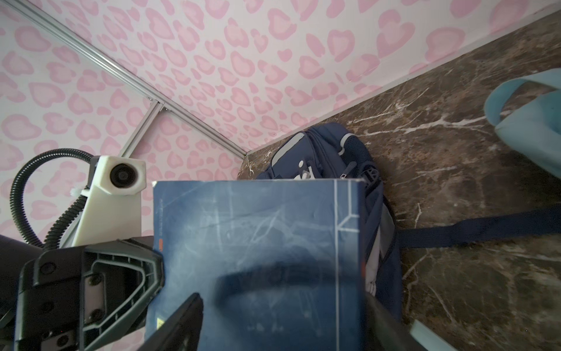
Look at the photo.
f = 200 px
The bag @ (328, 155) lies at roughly 15.0 in from the camera.
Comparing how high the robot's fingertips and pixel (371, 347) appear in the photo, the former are higher.
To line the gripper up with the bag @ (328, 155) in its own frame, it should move 3.9 in right and 2.0 in down.
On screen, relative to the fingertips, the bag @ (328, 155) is higher.
